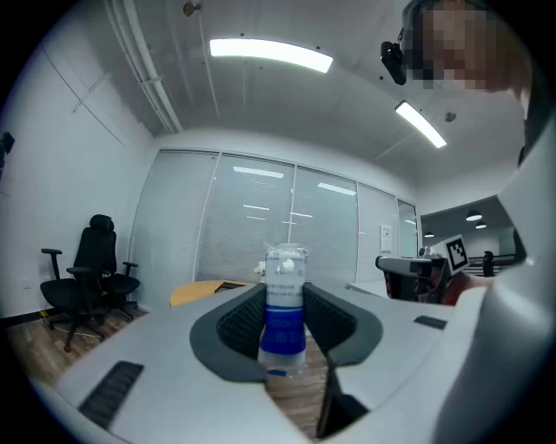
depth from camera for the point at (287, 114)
201.0 cm or so.
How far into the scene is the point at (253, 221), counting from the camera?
It's 161.2 cm away.
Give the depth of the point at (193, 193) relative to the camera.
It's 151.8 cm away.
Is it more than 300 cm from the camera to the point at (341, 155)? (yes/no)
No
